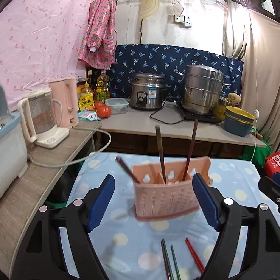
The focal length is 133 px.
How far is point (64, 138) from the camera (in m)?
0.478
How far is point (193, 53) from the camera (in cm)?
92.1
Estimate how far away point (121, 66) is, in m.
1.020
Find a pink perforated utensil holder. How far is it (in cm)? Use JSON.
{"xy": [166, 196], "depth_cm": 24.7}
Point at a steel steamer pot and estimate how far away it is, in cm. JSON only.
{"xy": [203, 90], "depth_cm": 73.2}
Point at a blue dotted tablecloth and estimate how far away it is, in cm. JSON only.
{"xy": [129, 252], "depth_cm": 21.1}
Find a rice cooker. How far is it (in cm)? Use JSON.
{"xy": [147, 92], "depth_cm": 84.3}
